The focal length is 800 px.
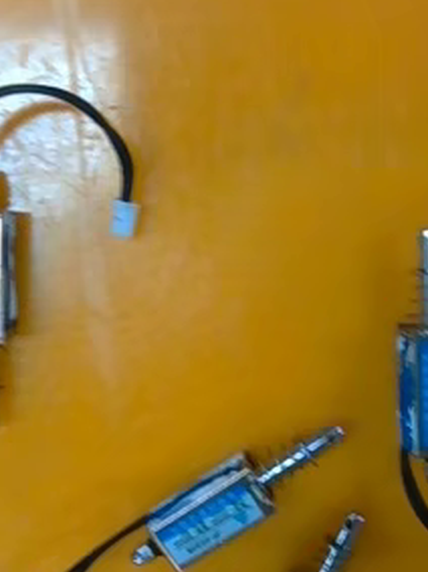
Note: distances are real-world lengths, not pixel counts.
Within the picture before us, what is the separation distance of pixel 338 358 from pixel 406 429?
2.4cm

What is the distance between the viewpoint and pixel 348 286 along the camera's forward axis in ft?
0.647

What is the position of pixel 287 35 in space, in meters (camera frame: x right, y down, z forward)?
(0.017, -0.056, 0.192)

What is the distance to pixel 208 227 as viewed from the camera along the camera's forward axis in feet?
0.642

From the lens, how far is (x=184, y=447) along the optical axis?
0.658ft

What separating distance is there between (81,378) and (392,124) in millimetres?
96

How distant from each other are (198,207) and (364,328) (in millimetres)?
50

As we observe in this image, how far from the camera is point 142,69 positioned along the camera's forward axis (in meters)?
0.193

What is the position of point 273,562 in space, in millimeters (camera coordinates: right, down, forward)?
(16, 73, 204)

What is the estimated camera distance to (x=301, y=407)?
200 mm

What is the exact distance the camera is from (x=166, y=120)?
0.635 ft

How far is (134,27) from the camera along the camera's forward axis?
192mm

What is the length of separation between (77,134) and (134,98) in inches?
0.62

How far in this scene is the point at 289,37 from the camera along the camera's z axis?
192 mm

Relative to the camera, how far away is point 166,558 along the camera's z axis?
20.4 centimetres

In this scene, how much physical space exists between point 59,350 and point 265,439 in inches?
2.24

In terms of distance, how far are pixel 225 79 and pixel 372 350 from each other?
73mm

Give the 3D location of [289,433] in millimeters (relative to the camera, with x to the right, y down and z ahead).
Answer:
(19, 38, 201)
